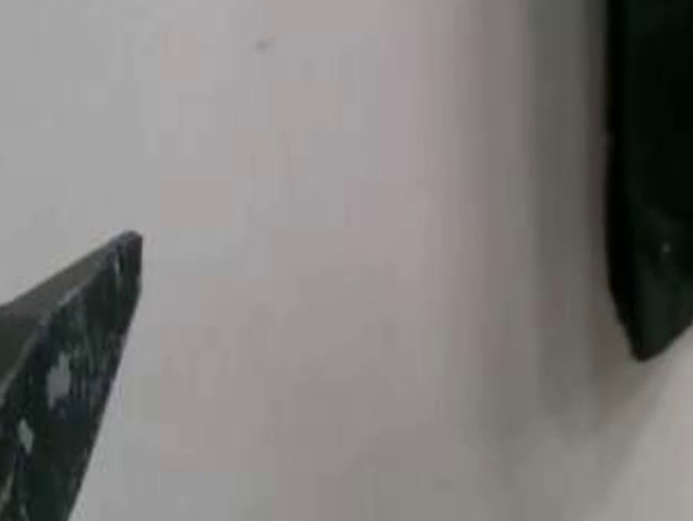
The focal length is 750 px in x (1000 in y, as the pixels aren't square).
> Is the spot at pixel (391, 425) nearer to the camera than the spot at pixel (626, 152), or the other way round? Answer in a sentence.
Of the spot at pixel (626, 152) and the spot at pixel (391, 425), the lower depth value goes to the spot at pixel (626, 152).
> Find the depth of the spot at pixel (19, 164). Answer in a sentence.
From where the picture was taken, the spot at pixel (19, 164) is about 18.7 inches away.
> Please report the distance between the lens and the spot at pixel (240, 246). Answer in a sentence.
The distance from the camera to the spot at pixel (240, 246) comes out to 18.2 inches.
> Quick one: depth of the spot at pixel (597, 453)? Answer in a sentence.
From the viewpoint of this photo, the spot at pixel (597, 453) is 17.9 inches away.
> Guess how far the spot at pixel (124, 22) is from the lens. Answer in a sentence.
The picture puts the spot at pixel (124, 22) at a depth of 17.7 inches.
